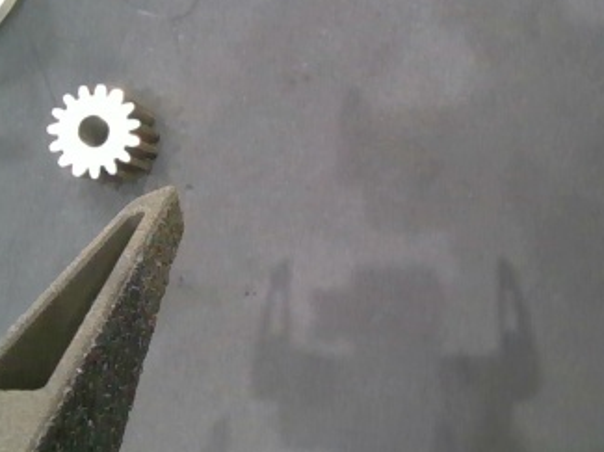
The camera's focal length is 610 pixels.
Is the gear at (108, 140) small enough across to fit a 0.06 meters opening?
Yes.

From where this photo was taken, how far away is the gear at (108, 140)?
10.5 inches.

